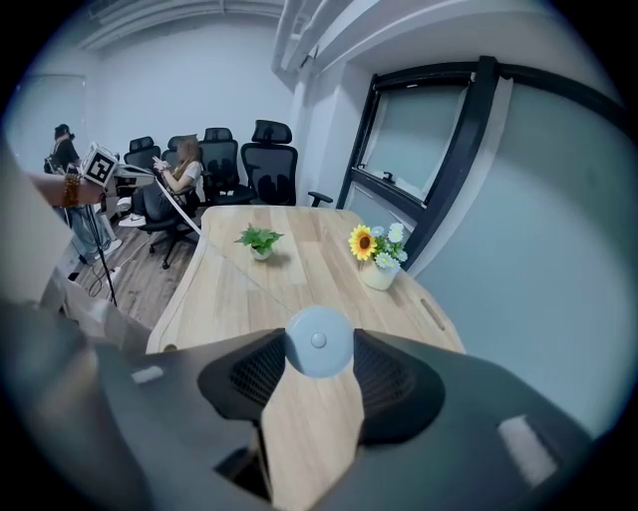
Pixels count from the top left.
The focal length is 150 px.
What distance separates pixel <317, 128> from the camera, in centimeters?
Roughly 120 centimeters.
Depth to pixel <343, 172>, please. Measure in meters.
I'd estimate 1.27 meters.
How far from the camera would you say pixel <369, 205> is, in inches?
Estimated at 46 inches.
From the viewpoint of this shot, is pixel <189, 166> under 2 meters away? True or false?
true
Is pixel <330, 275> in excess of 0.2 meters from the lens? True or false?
true
